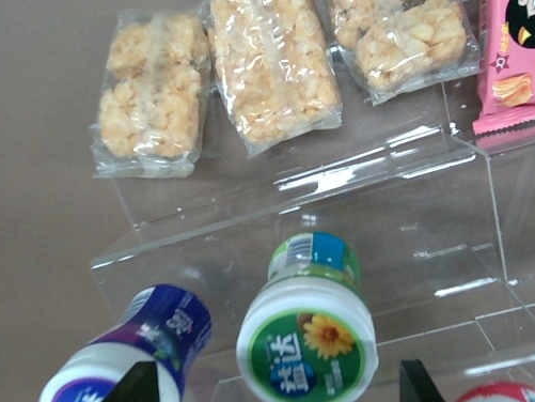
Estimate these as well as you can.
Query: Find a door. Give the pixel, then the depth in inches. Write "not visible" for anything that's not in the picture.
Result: not visible
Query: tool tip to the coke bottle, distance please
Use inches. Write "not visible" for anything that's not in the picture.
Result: not visible
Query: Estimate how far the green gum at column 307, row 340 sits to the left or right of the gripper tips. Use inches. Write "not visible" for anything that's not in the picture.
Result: Roughly 0.4 in to the right for the green gum at column 307, row 340.
